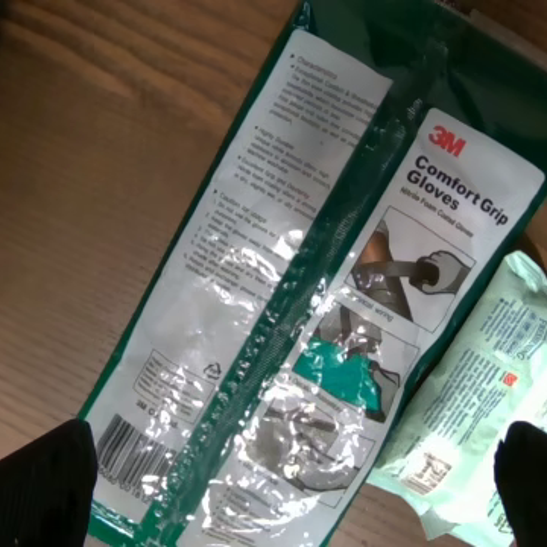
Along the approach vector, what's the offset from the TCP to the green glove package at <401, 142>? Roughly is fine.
About 14 cm.

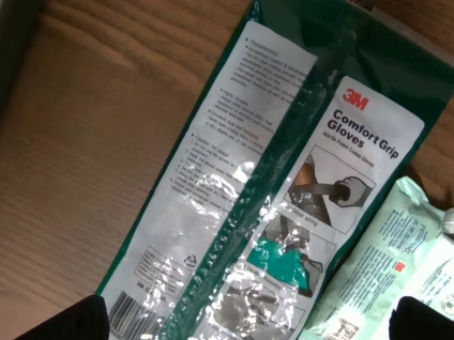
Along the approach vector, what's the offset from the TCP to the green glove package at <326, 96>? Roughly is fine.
About 14 cm.

